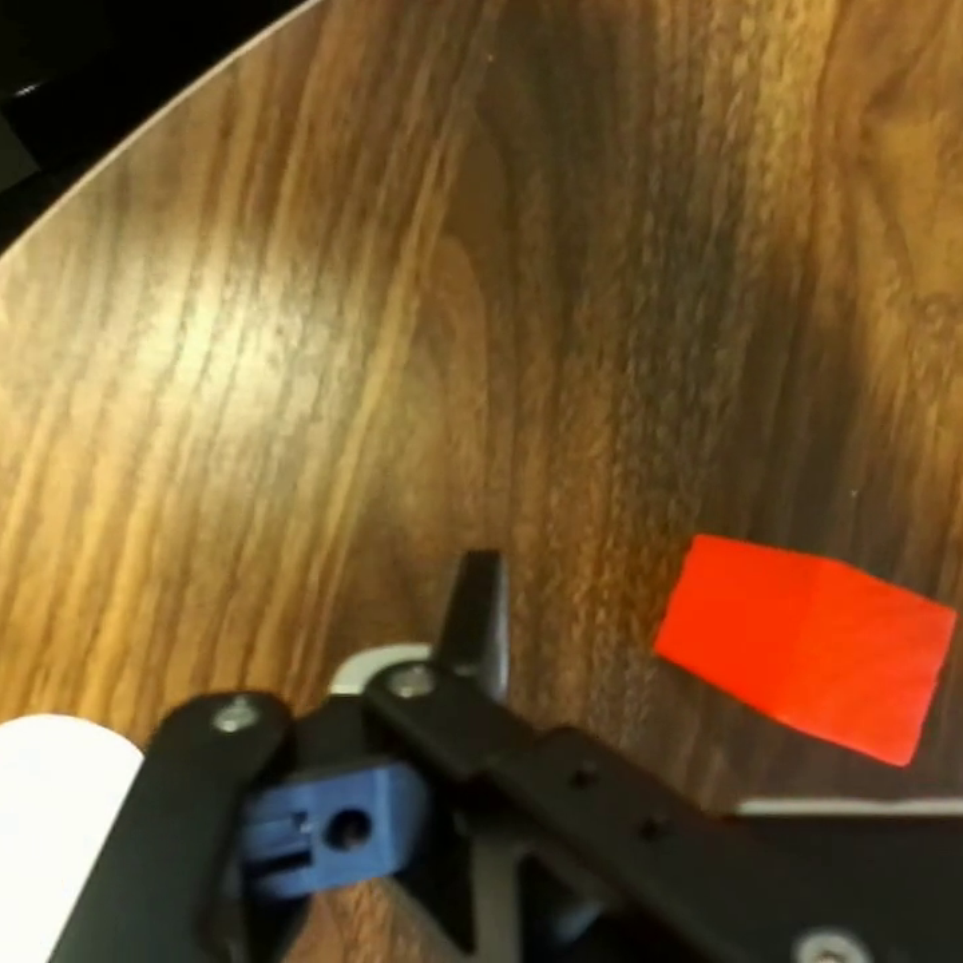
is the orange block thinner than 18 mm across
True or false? false
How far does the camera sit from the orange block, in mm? 169 mm
